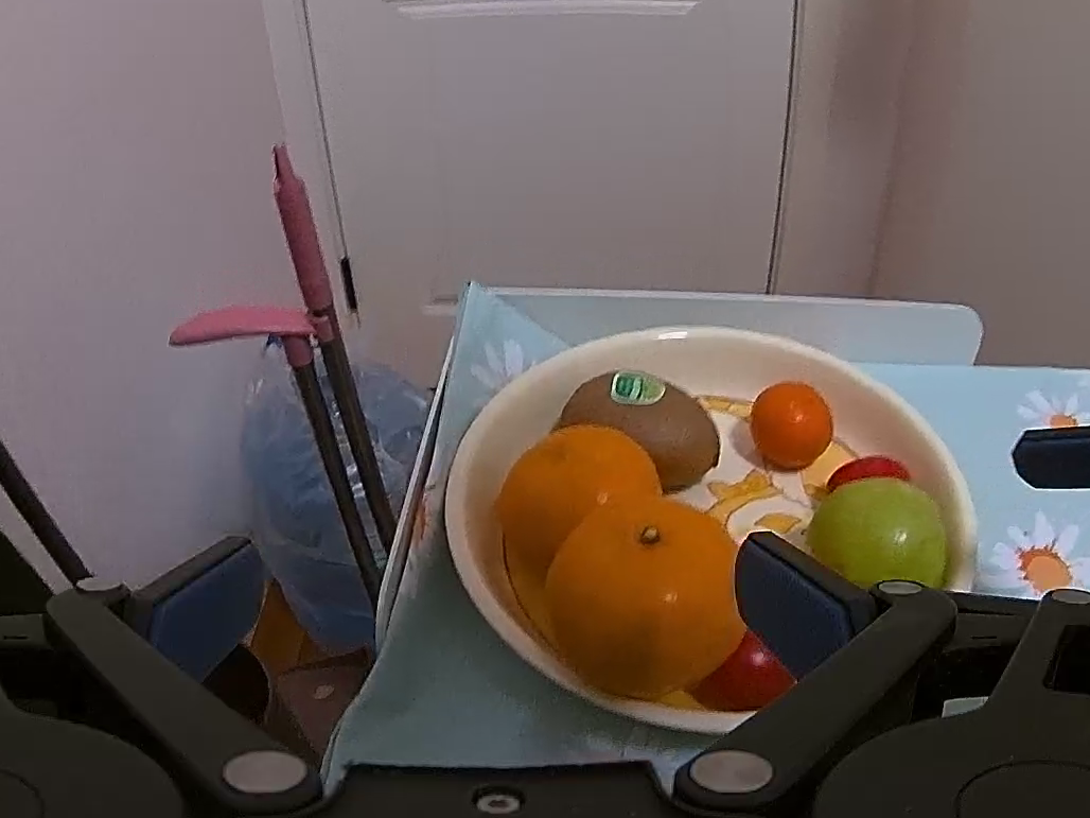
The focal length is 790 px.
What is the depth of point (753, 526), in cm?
30.4
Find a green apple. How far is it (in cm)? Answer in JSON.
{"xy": [877, 527], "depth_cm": 24.1}
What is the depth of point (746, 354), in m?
0.35
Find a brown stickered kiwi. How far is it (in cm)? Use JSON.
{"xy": [647, 407], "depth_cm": 30.9}
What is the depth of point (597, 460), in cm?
27.5
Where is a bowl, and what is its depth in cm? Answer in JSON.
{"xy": [723, 369], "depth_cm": 35.8}
